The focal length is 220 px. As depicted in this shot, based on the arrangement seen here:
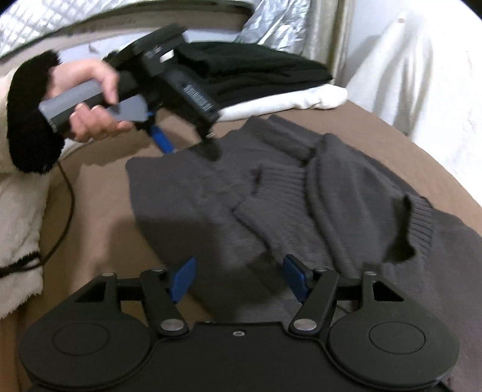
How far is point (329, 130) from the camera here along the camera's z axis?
1.251 ft

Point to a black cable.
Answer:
[73, 205]

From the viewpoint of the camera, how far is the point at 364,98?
761mm

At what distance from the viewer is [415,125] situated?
578 millimetres

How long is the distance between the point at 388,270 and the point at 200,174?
0.234 meters

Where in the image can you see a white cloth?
(421, 90)

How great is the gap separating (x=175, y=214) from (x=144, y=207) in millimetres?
41

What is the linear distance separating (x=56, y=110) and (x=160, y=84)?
11.0 centimetres

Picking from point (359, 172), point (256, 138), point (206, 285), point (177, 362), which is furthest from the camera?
point (256, 138)

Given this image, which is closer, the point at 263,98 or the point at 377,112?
the point at 263,98

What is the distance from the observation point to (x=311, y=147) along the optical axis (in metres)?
0.310

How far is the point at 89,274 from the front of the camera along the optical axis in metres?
0.183

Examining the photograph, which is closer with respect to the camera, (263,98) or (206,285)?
(206,285)

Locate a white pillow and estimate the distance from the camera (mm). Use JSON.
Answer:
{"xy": [286, 102], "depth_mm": 401}

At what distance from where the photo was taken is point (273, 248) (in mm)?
196

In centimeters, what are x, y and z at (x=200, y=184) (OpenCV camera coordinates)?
(-4.2, -2.8, 25.5)

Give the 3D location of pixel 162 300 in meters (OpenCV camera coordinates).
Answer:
(-0.026, 0.032, 0.070)

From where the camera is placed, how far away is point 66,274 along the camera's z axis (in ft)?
0.584

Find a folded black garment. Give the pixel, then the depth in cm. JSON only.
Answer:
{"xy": [256, 72], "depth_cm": 35.3}

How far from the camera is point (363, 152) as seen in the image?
33.7cm

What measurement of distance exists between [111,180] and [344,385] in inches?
12.44
